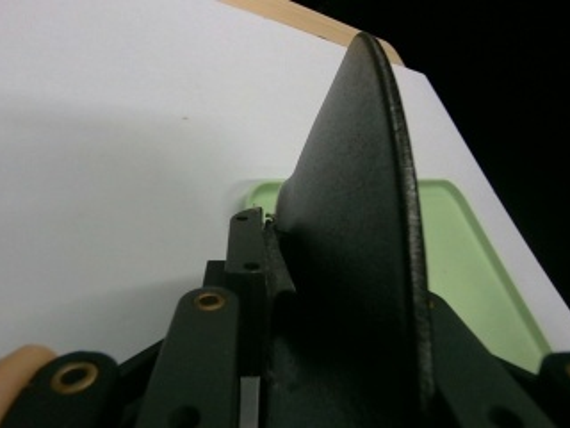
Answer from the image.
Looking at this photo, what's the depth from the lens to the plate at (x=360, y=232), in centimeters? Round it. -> 7
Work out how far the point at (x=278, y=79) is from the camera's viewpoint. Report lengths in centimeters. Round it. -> 41
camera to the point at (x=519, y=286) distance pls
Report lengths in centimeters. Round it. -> 55
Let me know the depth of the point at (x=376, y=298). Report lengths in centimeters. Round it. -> 6
